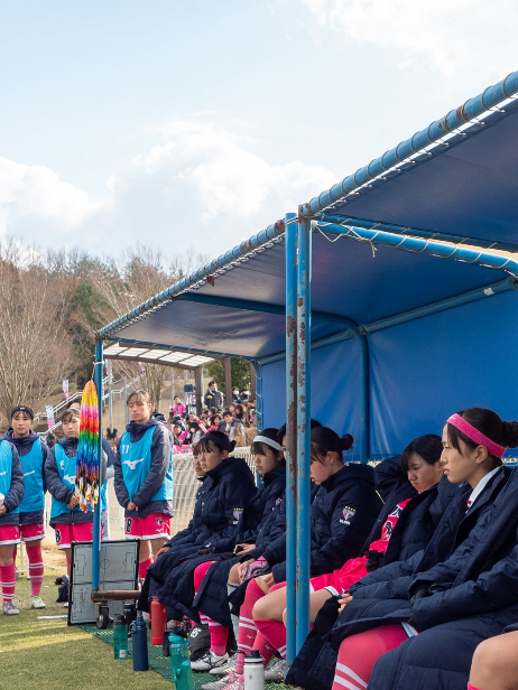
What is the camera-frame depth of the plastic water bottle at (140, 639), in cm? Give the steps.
Edges: (140, 613), (139, 671)
Actual size across the line of sight ~ 35.4 cm
Size in the image = sqrt((140 - 139)**2 + (671 - 613)**2) = 58 px
Focal length ~ 1030 px
Depth = focal length * actual size / size in the image = 1030 * 35.4 / 58 = 628.7 cm
